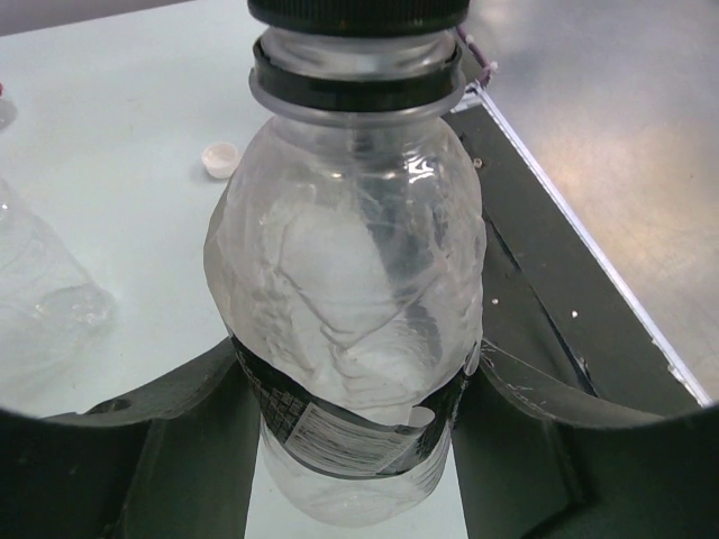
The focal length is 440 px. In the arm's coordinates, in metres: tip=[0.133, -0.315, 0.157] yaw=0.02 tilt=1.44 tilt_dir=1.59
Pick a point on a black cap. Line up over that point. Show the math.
Black cap: pixel (328, 17)
Where the gripper would land: (369, 426)
Offset right in the picture ≈ 0.001 m
Offset up in the picture ≈ -0.007 m (measured parallel to the ground, though from here the point appears above the landing spot)
Picture right, in the arm's axes = (cos(yaw), sin(yaw)) = (cos(0.02), sin(0.02)) = (1.000, 0.020)
Picture up, in the arm's axes = (-sin(yaw), cos(yaw)) = (-0.020, 1.000)
Move = offset right × picture right + offset up × picture up = 0.001 × (1.000, 0.020) + (-0.007) × (-0.020, 1.000) = (0.001, -0.007) m
Goal = tip + move = (0.133, -0.315) + (0.001, -0.007) = (0.134, -0.322) m
Length of the move = √(0.001² + (-0.007)²) = 0.007 m
Lined up before moving (within 0.02 m)? 0.007 < 0.02, so yes
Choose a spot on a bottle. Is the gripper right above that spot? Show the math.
Bottle: pixel (345, 244)
Where the gripper would land: (369, 426)
Offset right in the picture ≈ 0.002 m
Offset up in the picture ≈ -0.023 m (measured parallel to the ground, though from here the point appears above the landing spot)
Picture right, in the arm's axes = (cos(yaw), sin(yaw)) = (cos(0.02), sin(0.02)) = (1.000, 0.020)
Picture up, in the arm's axes = (-sin(yaw), cos(yaw)) = (-0.020, 1.000)
Move = offset right × picture right + offset up × picture up = 0.002 × (1.000, 0.020) + (-0.023) × (-0.020, 1.000) = (0.002, -0.023) m
Goal = tip + move = (0.133, -0.315) + (0.002, -0.023) = (0.135, -0.338) m
Length of the move = √(0.002² + (-0.023)²) = 0.023 m
Lined up (within 0.02 m)? 0.023 ≥ 0.02, so no
